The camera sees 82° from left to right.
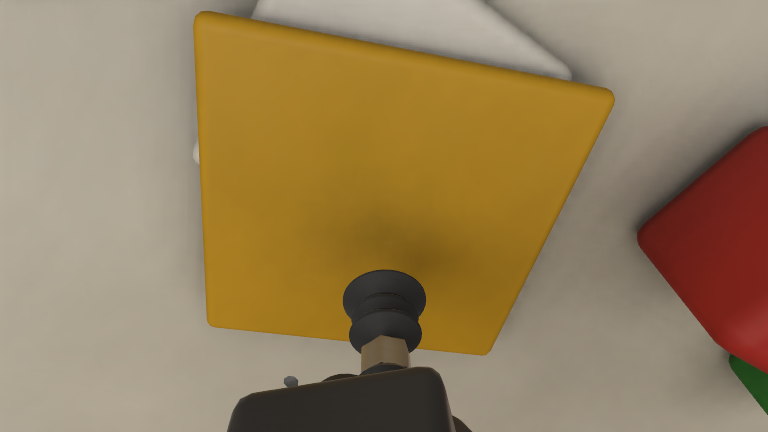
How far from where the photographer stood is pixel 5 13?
127 millimetres

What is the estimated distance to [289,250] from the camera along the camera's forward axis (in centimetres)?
15.6

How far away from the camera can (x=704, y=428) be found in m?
0.26

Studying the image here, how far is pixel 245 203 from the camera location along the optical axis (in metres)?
0.14

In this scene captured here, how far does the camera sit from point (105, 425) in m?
0.24

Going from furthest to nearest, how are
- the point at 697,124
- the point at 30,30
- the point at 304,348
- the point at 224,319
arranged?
the point at 304,348 > the point at 224,319 > the point at 697,124 > the point at 30,30

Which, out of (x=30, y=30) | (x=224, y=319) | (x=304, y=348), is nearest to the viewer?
(x=30, y=30)

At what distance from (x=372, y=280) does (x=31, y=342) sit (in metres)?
0.18

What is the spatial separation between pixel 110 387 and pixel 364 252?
167mm

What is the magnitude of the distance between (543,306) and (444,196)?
0.09 metres

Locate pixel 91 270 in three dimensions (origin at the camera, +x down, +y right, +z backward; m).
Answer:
(0.022, -0.120, -0.182)

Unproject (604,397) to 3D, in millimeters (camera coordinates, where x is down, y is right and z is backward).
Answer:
(99, 120, -243)

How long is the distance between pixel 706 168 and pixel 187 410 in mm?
266

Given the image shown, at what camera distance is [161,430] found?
250 mm

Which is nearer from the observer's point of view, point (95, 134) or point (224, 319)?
point (95, 134)

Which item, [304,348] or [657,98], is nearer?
[657,98]

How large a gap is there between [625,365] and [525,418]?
6.3 cm

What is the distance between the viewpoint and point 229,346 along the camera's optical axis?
21.1 centimetres

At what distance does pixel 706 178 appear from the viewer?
6.11 inches

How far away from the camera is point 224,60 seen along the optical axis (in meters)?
0.12

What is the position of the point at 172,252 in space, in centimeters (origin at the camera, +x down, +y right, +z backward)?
(1.5, -8.4, -17.8)
